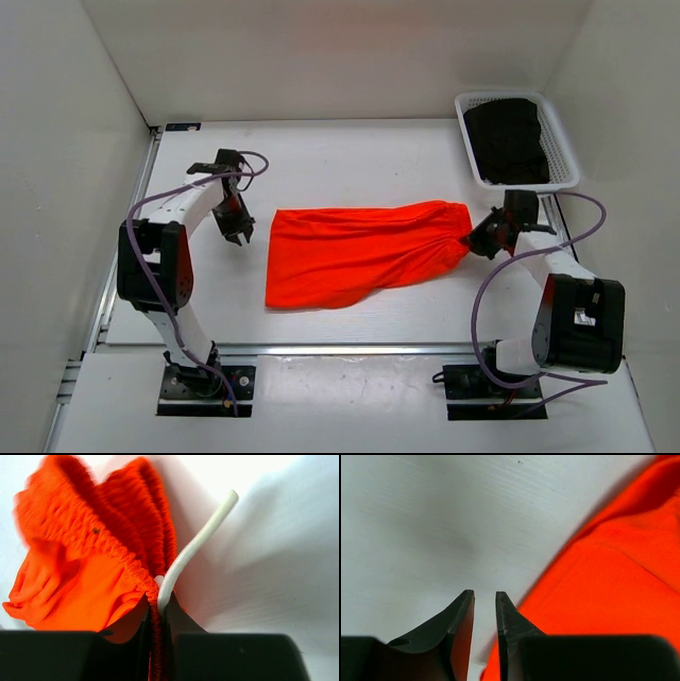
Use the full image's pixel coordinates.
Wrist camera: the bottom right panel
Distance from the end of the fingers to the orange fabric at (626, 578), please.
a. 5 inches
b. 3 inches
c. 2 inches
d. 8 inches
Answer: a. 5 inches
